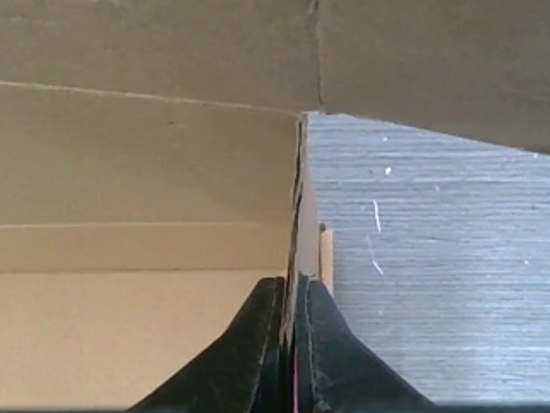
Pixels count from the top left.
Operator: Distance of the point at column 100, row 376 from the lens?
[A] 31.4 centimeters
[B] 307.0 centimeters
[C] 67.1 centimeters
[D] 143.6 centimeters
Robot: A
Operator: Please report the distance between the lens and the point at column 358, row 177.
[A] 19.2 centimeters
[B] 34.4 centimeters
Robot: B
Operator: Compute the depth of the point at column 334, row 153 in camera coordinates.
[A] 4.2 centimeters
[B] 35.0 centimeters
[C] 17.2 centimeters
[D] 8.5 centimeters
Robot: B
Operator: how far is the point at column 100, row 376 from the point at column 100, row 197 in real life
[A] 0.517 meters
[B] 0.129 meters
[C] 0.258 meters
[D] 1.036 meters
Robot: B
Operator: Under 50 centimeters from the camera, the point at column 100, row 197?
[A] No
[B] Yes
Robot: B
